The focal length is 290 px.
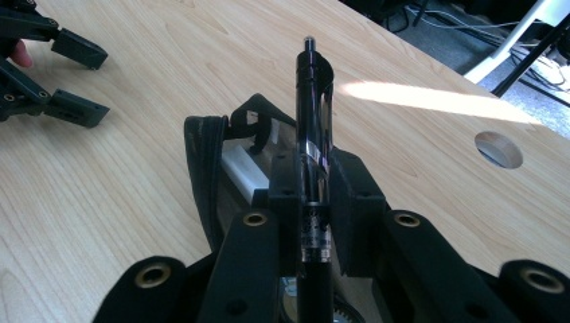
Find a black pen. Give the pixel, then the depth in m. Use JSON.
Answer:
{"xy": [315, 128], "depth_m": 0.127}

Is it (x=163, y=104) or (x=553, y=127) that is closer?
(x=163, y=104)

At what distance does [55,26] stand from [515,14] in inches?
83.37

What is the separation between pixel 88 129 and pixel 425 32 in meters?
1.782

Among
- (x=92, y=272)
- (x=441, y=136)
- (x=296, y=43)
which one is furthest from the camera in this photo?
(x=296, y=43)

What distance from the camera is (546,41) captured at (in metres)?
0.960

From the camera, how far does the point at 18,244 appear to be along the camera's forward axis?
0.195 meters

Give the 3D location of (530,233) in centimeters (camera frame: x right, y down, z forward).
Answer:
(21.2, 6.3, 25.0)

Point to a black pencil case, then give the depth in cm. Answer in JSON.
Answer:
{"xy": [207, 160], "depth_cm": 16.9}

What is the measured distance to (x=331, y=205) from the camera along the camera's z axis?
100 millimetres

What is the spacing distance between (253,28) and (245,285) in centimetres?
37.7

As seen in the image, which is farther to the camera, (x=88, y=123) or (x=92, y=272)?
(x=88, y=123)

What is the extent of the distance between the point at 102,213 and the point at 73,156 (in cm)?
6.2

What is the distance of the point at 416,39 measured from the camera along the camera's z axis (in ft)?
5.098

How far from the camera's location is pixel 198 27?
1.188 feet

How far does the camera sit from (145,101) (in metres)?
0.282

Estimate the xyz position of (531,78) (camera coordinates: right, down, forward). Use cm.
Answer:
(124.1, -41.3, 145.6)

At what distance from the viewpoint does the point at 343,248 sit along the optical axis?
83 millimetres

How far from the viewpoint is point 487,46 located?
5.271 feet
